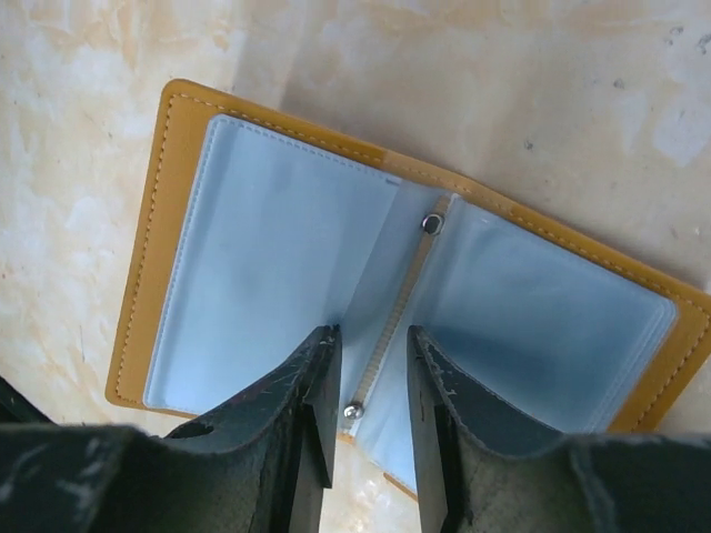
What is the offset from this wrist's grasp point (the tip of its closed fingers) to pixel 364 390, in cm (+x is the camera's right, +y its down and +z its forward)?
(-0.2, 1.9, 0.7)

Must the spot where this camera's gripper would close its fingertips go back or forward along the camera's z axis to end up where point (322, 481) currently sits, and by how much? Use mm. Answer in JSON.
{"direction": "back", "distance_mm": 43}

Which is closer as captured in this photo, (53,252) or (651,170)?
(651,170)

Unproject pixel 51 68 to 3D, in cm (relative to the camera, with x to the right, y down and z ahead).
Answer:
(-12.8, -8.4, 20.9)

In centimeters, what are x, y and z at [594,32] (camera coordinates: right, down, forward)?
(6.1, -5.9, 11.8)

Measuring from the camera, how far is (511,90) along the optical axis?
129 mm

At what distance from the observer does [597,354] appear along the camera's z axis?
117 mm

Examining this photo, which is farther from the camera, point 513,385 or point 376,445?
point 376,445

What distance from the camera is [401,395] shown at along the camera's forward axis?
15.1 cm

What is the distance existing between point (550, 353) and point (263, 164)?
90mm

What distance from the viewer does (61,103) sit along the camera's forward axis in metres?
0.210

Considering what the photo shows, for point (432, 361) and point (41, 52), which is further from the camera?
point (41, 52)

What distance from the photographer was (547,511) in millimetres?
36

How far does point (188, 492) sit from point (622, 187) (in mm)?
123

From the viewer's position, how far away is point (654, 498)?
3.0 cm

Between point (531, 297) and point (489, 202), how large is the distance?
0.029 meters

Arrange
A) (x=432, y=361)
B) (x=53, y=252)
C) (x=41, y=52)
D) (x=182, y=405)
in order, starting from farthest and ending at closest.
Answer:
(x=53, y=252), (x=41, y=52), (x=182, y=405), (x=432, y=361)

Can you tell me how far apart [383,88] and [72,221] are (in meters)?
0.160

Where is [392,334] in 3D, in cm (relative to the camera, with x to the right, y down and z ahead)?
(1.2, 2.1, 14.8)

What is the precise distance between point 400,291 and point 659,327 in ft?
0.222

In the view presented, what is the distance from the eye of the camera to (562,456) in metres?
0.033

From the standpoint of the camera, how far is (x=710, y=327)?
113 mm

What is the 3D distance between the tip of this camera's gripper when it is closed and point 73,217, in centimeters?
15.6

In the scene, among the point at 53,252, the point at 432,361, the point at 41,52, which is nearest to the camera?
the point at 432,361

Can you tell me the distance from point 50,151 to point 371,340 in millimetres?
174

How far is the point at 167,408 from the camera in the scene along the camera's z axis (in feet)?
0.506

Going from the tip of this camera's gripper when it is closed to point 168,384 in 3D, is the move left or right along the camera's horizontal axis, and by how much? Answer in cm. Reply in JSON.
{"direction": "left", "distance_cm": 6.3}
